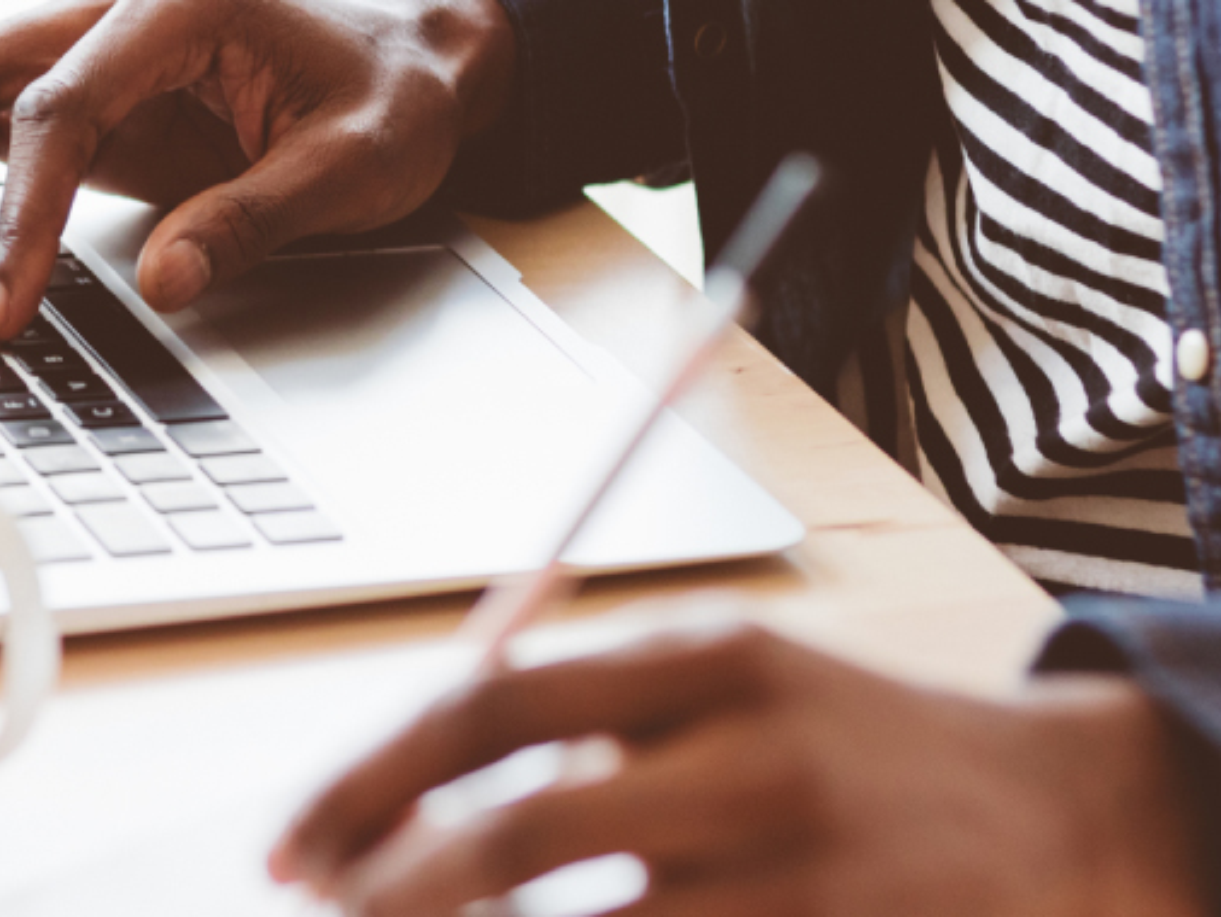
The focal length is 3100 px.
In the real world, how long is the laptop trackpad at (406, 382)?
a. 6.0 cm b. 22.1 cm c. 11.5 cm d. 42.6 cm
c
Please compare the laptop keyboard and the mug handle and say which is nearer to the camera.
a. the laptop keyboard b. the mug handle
b
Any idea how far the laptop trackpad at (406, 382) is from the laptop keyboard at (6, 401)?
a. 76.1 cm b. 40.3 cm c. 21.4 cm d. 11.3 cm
d
